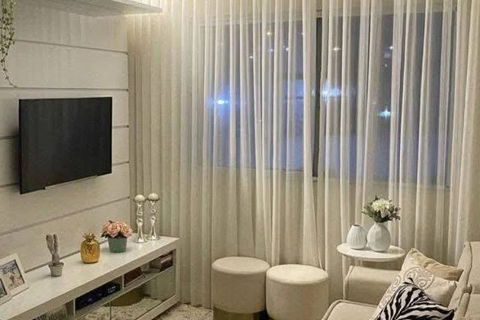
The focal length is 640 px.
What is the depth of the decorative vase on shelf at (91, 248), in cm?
437.9
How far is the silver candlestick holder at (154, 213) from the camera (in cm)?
505.9
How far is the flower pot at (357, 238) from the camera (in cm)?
434.4
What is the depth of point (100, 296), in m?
4.18
